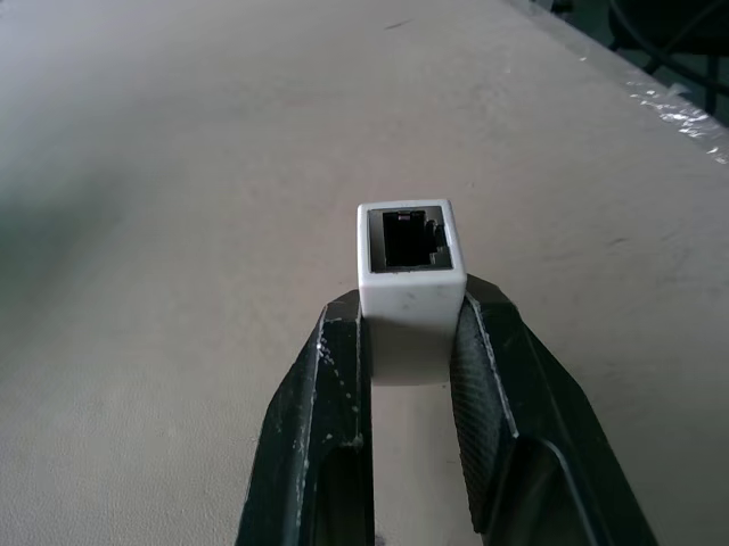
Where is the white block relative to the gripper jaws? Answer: The white block is between the two black gripper jaws.
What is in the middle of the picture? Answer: It is a small white block with a dark network-style socket in its end.
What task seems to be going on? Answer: Gripping a small white connector.
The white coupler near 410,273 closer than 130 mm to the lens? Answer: yes
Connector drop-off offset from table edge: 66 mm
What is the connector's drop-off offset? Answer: The drop-off offset is 66 mm from the table edge.
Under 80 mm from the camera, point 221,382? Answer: no
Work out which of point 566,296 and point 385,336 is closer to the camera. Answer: point 385,336
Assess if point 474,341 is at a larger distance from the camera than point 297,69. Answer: no
